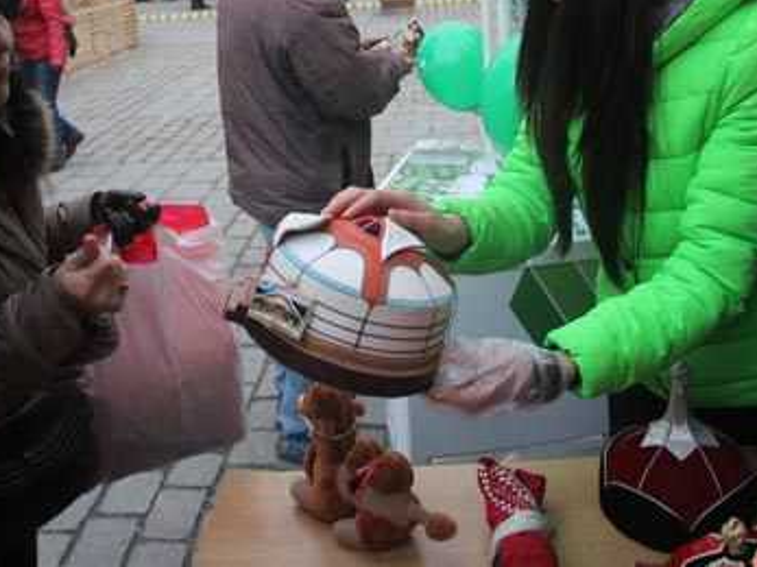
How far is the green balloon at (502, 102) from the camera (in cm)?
303.1
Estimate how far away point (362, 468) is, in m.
1.81
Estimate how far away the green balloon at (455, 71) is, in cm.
349.0
